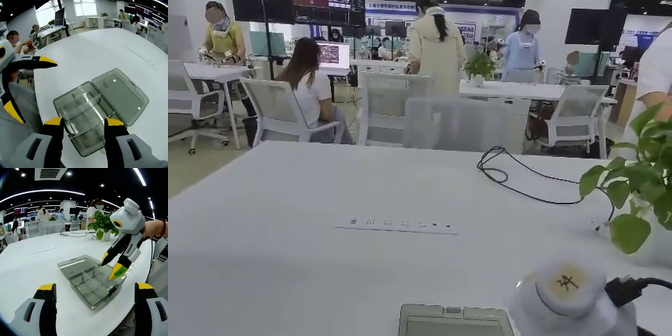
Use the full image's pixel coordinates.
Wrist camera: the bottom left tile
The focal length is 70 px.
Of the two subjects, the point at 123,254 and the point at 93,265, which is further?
the point at 93,265

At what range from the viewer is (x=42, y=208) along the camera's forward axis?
5.610 feet

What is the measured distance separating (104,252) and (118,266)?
0.351 meters

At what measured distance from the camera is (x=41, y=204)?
4.400 m

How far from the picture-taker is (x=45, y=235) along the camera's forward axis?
95.9 centimetres

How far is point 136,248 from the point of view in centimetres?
13.1

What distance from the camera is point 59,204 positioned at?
4.931 meters

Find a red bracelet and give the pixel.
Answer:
[162,227]

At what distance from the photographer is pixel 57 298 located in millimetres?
186

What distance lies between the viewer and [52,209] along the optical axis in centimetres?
512.1

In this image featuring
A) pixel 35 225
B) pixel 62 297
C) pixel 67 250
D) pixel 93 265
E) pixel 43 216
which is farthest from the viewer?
pixel 43 216

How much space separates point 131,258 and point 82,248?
0.421m

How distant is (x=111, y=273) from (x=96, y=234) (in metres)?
0.565

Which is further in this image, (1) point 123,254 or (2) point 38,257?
(2) point 38,257

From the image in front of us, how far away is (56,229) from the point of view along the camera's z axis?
110.4cm

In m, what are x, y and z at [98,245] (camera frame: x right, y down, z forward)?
(0.120, -0.051, 0.604)

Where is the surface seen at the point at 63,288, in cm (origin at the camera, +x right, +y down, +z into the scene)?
(-7.3, 12.4, 22.6)

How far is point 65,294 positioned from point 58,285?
0.050 metres
